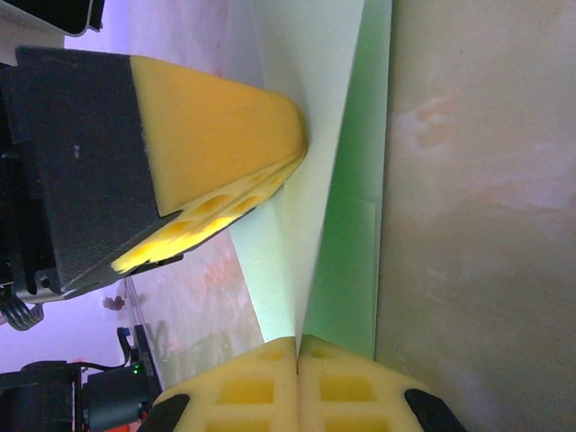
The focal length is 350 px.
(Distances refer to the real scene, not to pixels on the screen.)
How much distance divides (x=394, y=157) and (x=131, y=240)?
0.201 ft

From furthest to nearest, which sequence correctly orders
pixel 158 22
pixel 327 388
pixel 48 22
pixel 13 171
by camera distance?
pixel 158 22 > pixel 48 22 > pixel 13 171 > pixel 327 388

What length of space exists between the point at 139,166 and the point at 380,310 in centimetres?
6.4

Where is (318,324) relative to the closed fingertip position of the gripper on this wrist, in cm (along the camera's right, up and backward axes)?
(0.7, 0.4, -1.2)

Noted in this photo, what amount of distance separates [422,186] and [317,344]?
44mm

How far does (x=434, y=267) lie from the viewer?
0.07 meters

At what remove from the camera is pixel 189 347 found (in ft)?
0.82

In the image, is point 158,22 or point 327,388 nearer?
point 327,388

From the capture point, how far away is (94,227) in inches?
3.09

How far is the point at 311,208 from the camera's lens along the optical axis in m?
0.10

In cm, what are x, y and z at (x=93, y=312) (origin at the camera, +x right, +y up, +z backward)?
(-38.4, -18.7, -67.6)

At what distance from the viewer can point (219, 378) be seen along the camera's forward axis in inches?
2.74

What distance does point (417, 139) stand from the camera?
0.237 ft

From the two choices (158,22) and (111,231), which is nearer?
(111,231)

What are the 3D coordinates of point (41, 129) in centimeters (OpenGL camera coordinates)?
(-5.8, 2.0, -8.0)

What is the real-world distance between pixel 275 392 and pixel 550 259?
0.05 m

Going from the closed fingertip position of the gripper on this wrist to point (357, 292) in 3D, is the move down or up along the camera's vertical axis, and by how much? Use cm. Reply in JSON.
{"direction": "up", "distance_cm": 1.7}

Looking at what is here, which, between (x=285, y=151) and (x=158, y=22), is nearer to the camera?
(x=285, y=151)

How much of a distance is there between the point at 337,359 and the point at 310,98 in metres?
0.07

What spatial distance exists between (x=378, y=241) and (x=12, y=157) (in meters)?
0.10

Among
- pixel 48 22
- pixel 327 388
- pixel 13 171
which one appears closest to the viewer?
pixel 327 388

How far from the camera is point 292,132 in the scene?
0.09 metres

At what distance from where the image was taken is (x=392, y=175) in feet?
0.26

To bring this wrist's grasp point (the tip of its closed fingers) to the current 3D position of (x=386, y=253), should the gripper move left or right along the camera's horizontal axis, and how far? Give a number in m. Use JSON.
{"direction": "right", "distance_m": 0.020}

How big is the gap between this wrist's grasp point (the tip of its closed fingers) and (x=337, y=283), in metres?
0.02

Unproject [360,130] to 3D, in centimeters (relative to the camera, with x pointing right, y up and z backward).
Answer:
(1.7, 2.1, -8.5)

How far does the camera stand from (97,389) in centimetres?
37.4
